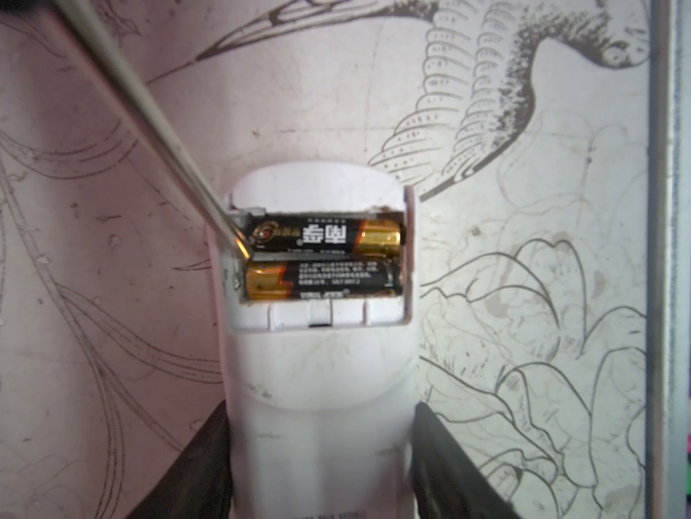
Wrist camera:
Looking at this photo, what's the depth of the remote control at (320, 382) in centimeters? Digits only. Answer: 8.0
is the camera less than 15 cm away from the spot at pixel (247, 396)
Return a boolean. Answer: true
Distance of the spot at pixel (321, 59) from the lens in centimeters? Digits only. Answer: 8.9
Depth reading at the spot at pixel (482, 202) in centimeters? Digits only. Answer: 9.9
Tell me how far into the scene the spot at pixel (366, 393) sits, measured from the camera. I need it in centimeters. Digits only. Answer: 8.3
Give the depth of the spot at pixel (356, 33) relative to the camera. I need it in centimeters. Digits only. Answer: 8.9
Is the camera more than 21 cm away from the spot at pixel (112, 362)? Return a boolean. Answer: false
